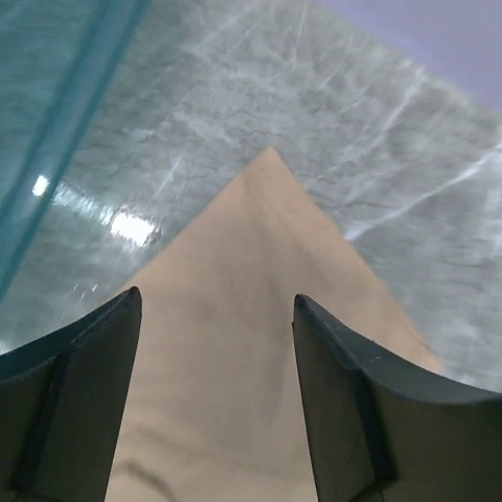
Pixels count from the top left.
### how far is the tan cloth at [214, 433] away from the gripper tips
Use cm. Digits only.
13.4

